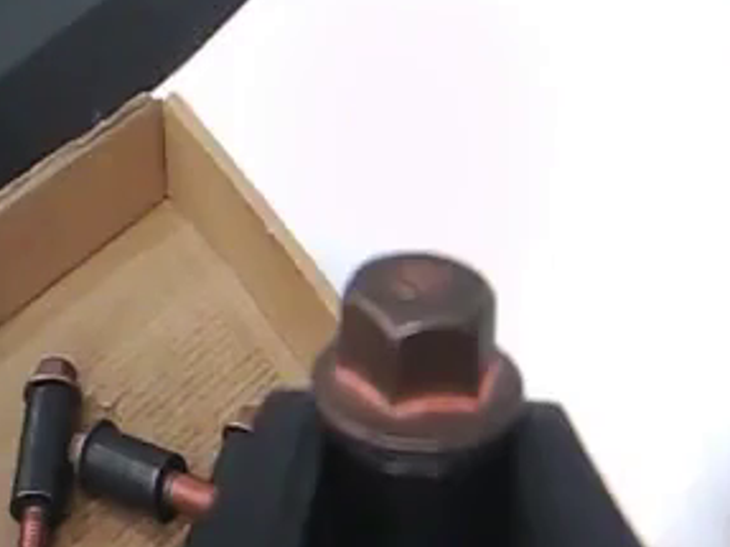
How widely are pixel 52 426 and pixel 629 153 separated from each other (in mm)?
215

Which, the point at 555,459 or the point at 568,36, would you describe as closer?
the point at 555,459

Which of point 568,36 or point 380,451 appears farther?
point 568,36

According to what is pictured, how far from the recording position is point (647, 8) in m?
0.484

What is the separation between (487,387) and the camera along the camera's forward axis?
105 millimetres

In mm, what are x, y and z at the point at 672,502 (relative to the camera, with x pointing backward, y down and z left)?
(-371, 65, -88)

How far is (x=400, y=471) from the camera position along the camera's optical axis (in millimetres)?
98

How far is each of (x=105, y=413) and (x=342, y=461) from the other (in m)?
0.284

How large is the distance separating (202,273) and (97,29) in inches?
5.59

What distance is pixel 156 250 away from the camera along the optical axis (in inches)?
16.07

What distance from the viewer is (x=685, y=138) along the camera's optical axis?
445 mm

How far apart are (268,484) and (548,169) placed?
352 mm

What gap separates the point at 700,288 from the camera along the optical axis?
0.408 metres

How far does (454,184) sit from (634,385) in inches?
3.77

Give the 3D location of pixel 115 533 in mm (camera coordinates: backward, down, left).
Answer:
(-363, 71, 69)

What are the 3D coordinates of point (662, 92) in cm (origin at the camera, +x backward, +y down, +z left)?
(-45.8, -6.7, -11.0)

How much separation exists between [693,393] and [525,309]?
5.8cm

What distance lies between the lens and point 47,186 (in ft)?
1.249

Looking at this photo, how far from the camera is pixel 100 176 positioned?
1.284ft

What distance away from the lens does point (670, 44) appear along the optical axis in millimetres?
473
